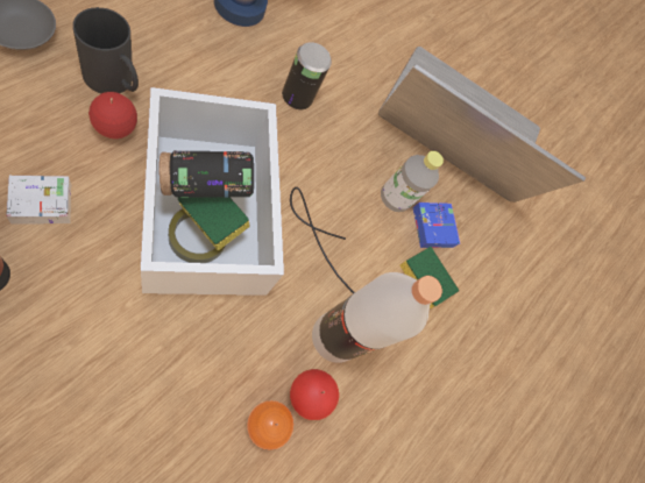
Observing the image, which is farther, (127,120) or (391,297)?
(127,120)

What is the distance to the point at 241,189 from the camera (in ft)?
2.402

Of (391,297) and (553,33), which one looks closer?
(391,297)

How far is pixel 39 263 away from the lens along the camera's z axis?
714 millimetres

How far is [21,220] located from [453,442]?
2.580ft

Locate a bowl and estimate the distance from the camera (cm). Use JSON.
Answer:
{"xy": [16, 21], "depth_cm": 84.0}

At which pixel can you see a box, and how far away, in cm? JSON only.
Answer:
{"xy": [39, 199], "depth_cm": 71.9}

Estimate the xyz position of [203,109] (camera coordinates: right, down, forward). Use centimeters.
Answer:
(-19.7, -21.6, 78.9)

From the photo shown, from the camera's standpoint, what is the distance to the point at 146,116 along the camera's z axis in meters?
0.859

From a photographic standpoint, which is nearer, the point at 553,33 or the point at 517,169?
the point at 517,169

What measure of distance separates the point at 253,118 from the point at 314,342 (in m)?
0.395

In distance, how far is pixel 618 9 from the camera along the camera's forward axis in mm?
1482

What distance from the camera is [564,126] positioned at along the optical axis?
121.3 cm

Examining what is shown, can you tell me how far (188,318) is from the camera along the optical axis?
29.79 inches

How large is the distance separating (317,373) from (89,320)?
353 millimetres

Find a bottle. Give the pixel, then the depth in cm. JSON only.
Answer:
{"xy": [411, 182], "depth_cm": 86.6}

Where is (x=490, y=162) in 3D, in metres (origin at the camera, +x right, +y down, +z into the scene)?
(0.329, -0.155, 0.957)

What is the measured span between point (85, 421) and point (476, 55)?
114.4 cm

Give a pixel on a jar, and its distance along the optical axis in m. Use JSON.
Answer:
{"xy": [206, 173], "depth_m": 0.711}

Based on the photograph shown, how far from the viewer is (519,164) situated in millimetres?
908

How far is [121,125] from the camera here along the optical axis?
780 millimetres
